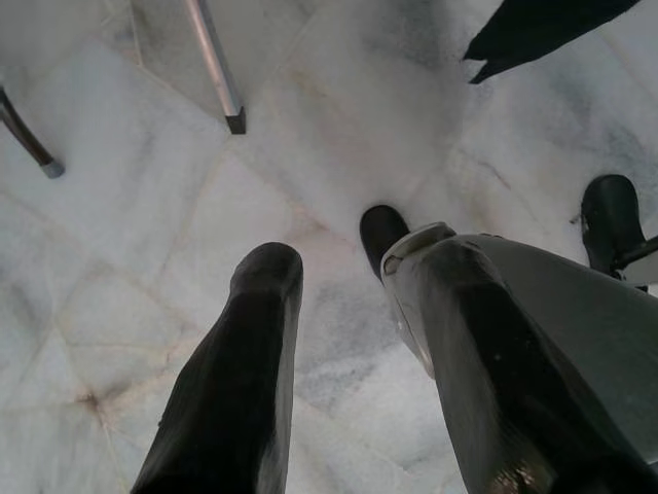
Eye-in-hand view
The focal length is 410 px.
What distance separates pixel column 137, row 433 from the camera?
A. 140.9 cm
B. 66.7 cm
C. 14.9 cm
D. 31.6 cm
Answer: B
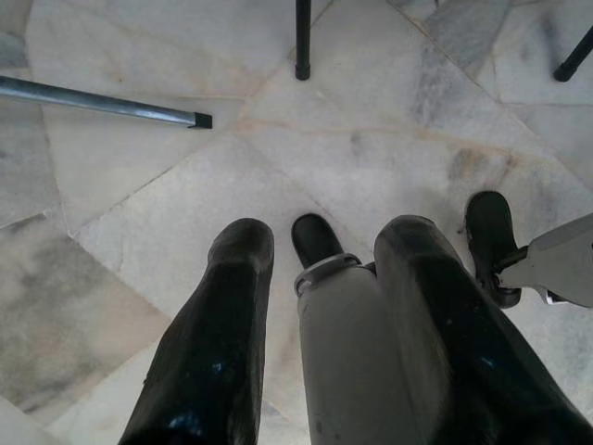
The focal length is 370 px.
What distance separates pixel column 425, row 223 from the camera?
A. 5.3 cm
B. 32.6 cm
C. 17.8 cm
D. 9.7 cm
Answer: D
